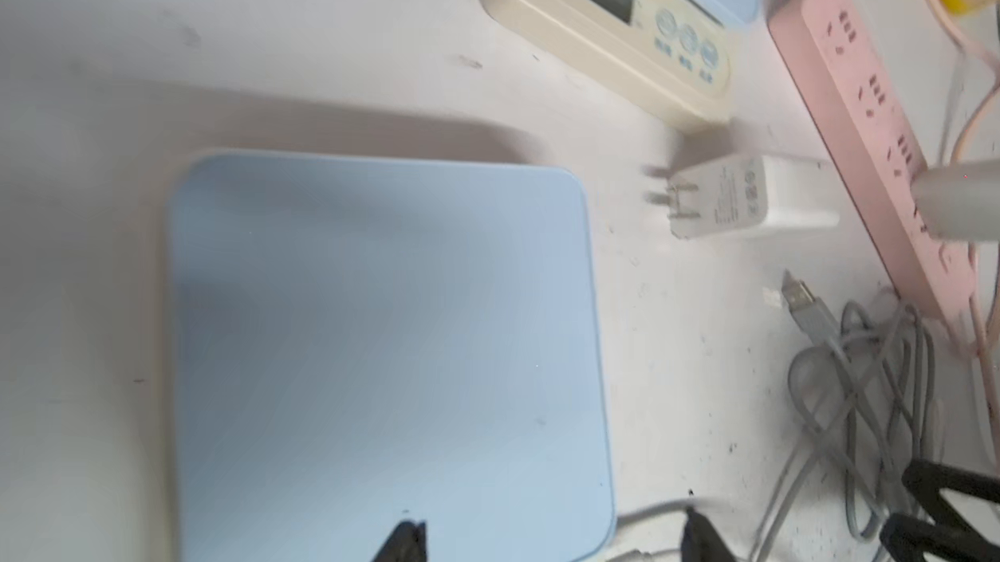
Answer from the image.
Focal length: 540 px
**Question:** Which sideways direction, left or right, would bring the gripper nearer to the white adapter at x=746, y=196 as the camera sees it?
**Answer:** right

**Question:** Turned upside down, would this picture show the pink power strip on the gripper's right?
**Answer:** no

